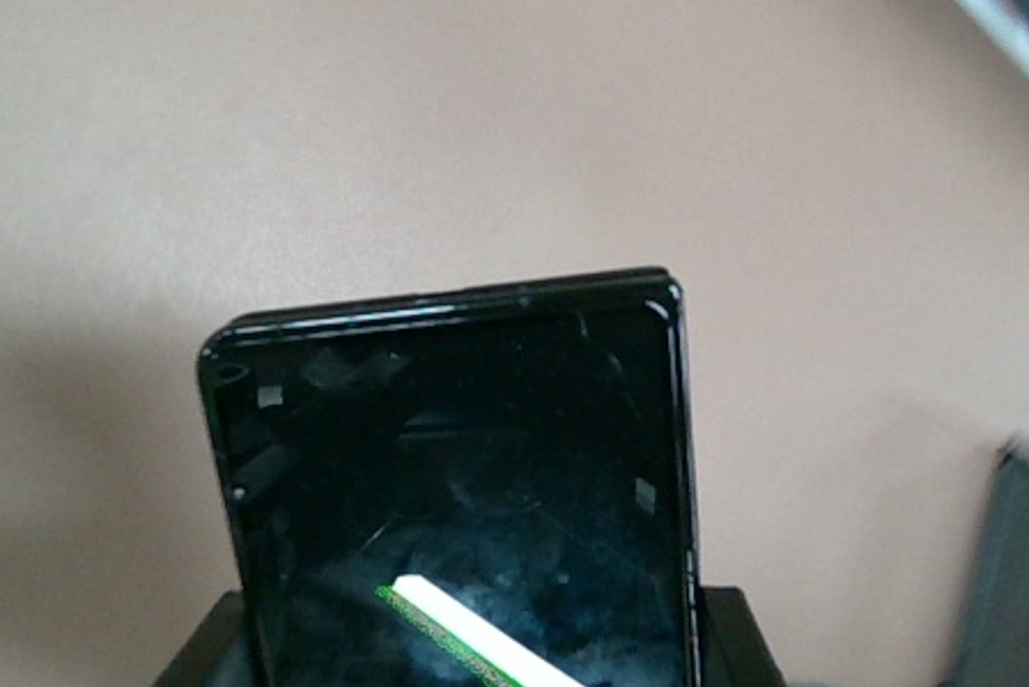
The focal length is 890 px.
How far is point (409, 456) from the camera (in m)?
0.132
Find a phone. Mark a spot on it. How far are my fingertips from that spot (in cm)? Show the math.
Where the fingertips would meet: pixel (486, 620), depth ≈ 16.4 cm
Phone: pixel (455, 469), depth ≈ 13.3 cm
Forward = object depth - fingertip depth = 13.3 - 16.4 = -3.1 cm
Right of the fingertips ≈ -0.3 cm
Down from the fingertips ≈ -3.4 cm
Straight-line distance = √(forward² + right² + down²) = √((-3.1)² + (-0.3)² + (-3.4)²) = 4.6 cm
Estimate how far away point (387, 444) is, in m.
0.132
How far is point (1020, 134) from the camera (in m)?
0.478
